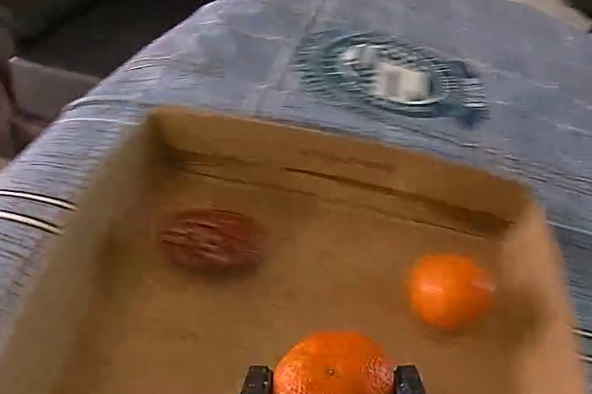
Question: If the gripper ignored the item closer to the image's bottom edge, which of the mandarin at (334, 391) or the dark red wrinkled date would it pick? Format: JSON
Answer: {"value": "the dark red wrinkled date"}

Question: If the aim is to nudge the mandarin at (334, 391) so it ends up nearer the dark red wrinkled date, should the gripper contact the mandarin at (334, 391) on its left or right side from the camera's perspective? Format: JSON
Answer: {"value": "right"}

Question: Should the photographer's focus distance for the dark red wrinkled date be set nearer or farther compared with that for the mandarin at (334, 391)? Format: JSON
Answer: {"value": "farther"}

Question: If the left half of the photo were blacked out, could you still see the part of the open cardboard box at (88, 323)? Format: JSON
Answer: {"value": "no"}

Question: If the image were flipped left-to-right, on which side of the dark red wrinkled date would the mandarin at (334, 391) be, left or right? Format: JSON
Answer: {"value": "left"}

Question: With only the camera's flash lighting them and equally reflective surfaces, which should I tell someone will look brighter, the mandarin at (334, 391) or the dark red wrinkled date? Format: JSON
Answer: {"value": "the mandarin"}

